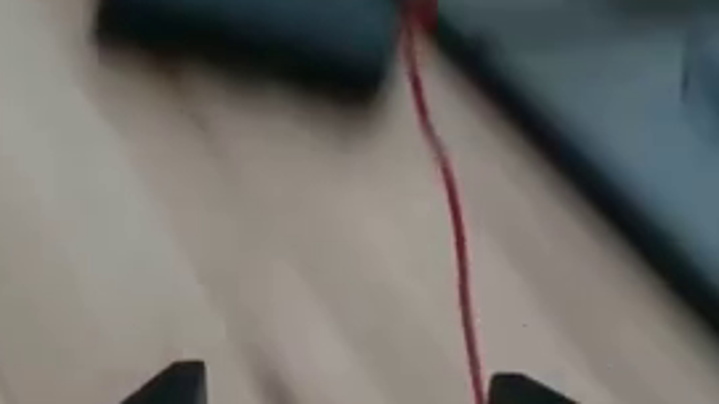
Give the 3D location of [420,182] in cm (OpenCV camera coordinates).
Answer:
(2.9, -0.9, 44.1)

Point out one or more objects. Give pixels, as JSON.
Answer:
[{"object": "red cord", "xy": [460, 248]}]

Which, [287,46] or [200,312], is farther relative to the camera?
[287,46]

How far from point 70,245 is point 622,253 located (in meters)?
0.278

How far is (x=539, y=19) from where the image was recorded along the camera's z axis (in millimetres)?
2485

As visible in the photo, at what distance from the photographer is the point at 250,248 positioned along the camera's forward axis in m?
0.361

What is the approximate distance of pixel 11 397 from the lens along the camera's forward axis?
0.269m

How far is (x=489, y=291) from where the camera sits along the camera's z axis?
1.299 ft

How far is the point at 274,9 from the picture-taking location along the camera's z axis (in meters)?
0.435

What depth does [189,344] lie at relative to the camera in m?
0.312

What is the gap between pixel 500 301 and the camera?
0.394 meters

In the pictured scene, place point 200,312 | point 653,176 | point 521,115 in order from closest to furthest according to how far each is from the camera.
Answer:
point 200,312 < point 521,115 < point 653,176

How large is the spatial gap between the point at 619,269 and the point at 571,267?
0.096ft

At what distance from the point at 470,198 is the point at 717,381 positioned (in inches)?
5.60

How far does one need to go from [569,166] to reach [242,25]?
190 millimetres

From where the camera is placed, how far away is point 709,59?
2.690 meters

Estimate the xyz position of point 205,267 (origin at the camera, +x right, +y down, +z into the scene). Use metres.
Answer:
(-0.063, 0.027, 0.344)

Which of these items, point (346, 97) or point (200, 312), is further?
point (346, 97)
